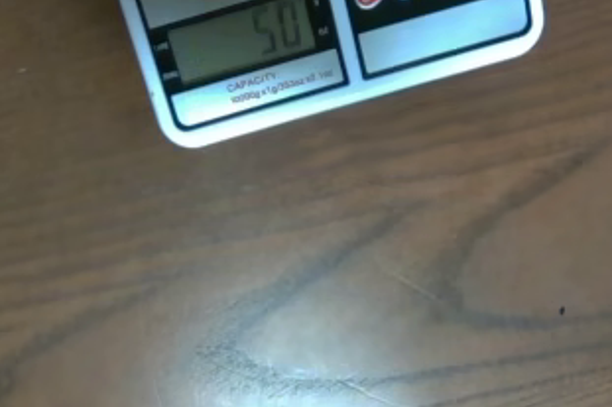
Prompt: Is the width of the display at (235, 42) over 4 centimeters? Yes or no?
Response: no

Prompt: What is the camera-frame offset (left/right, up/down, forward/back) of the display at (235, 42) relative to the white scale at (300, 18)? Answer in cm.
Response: left by 2.4 centimeters, then down by 0.8 centimeters, then forward by 0.1 centimeters

